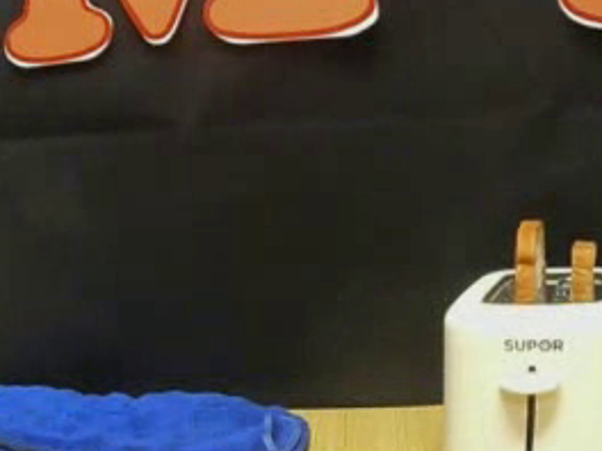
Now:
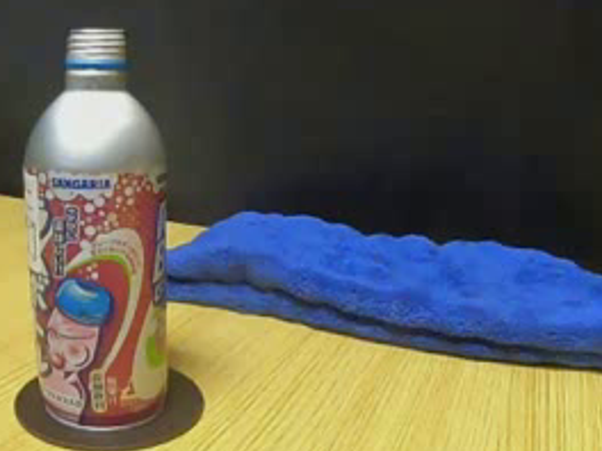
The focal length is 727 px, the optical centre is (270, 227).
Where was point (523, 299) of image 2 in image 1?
[181, 435]
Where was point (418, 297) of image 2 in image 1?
[96, 442]
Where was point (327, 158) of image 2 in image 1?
[44, 337]
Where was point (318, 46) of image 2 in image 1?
[22, 251]
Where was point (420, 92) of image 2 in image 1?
[100, 280]
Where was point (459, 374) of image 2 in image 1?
out of view
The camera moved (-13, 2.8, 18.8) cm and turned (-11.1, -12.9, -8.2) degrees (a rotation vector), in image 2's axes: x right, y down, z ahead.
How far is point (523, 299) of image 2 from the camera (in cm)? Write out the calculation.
Same point in image 1: (181, 435)
Lens distortion: too large to triangulate
Estimated depth ~ 48.9 cm
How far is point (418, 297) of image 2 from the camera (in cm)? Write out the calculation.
Same point in image 1: (96, 442)
Lens distortion: too large to triangulate
Estimated depth ~ 49.0 cm
